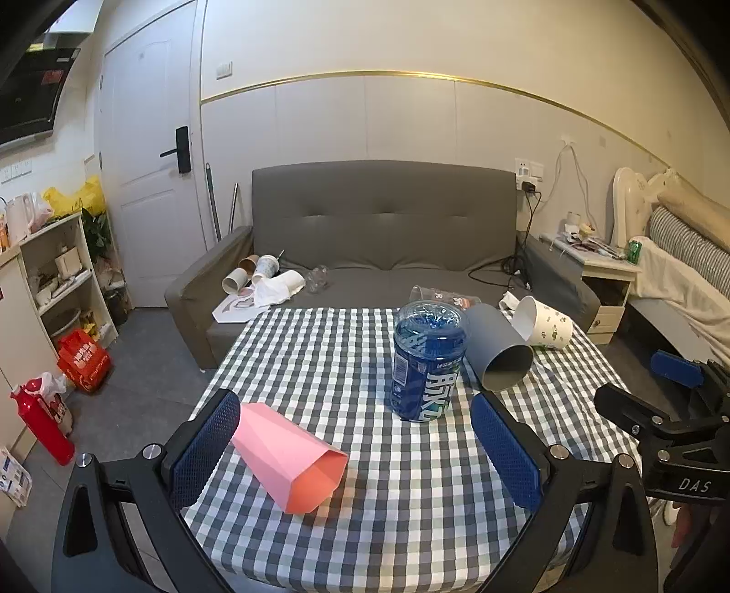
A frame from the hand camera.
Suppose a tracker confused the two and placed the blue bottle at (432, 332) at the paper cup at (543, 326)'s location. In the image, is its error toward the left or right?
Answer: Right
From the camera's view, is the claim 'the blue bottle at (432, 332) is not right of the paper cup' mistaken?
Answer: No
